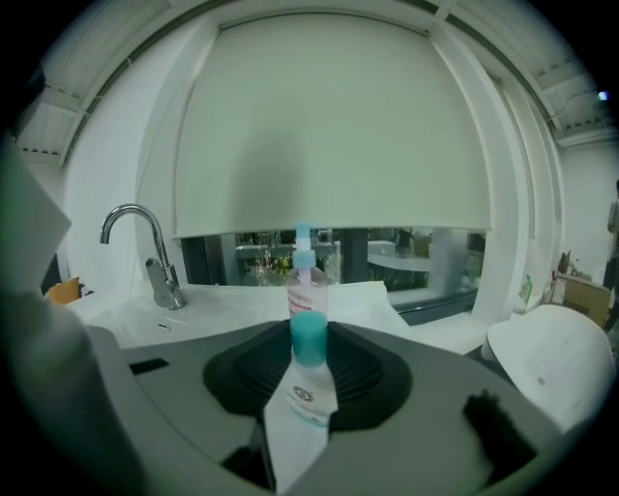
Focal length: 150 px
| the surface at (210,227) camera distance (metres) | 0.475 |
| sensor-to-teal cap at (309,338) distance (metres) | 0.095 |
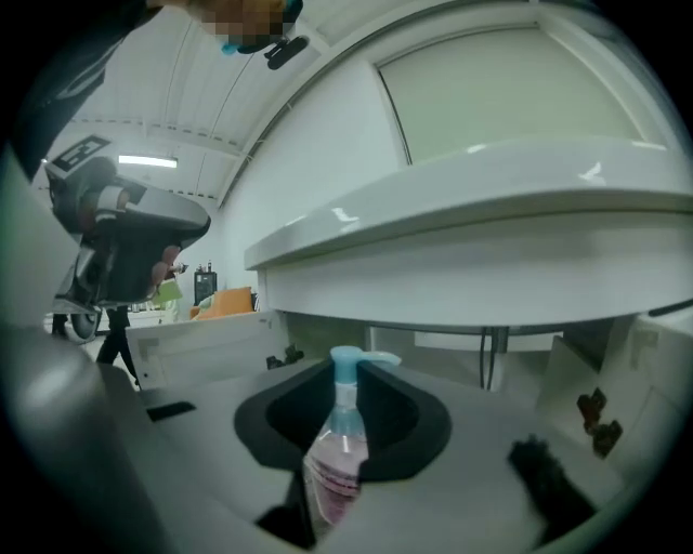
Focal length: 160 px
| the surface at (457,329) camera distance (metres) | 0.460 |
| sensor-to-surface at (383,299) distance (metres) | 0.172 |
